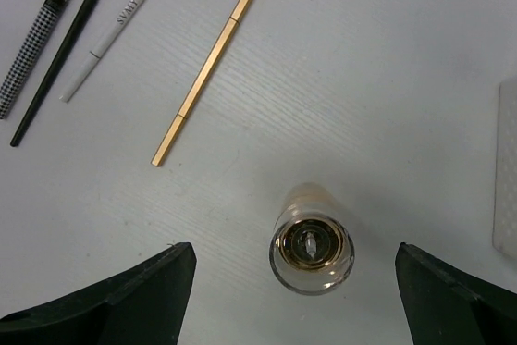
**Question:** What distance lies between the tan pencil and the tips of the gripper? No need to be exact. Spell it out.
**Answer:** six inches

